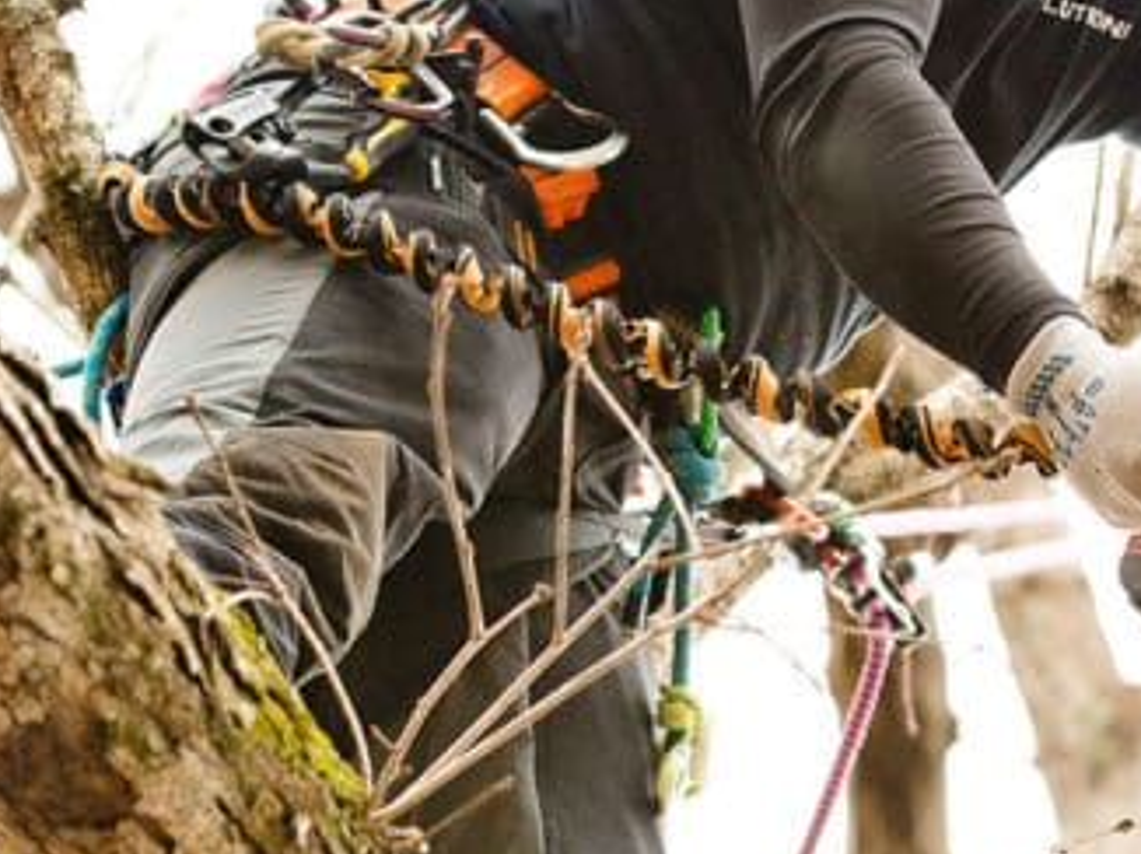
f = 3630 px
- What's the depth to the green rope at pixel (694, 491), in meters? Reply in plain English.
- Somewhere near 2.94 m.
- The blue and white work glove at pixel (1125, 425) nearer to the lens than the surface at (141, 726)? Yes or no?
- no
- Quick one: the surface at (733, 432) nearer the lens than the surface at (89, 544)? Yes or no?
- no
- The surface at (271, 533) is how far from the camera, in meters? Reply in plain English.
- The camera is 2.51 m from the surface at (271, 533).
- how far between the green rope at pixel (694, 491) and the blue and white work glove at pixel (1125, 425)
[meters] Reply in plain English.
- I get 0.45 m.
